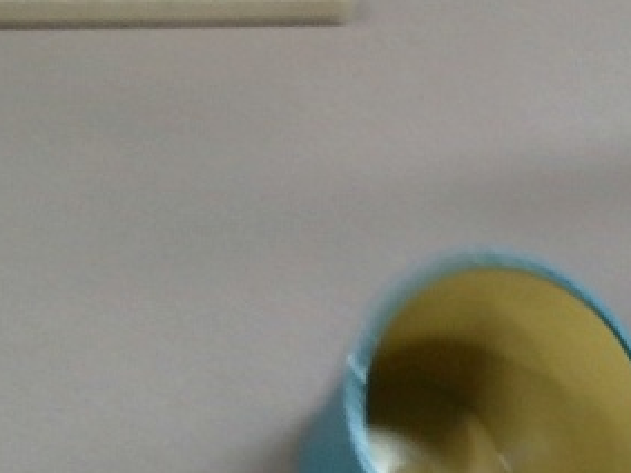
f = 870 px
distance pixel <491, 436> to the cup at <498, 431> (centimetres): 0.5
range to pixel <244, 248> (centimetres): 31.7
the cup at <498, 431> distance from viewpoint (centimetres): 29.0
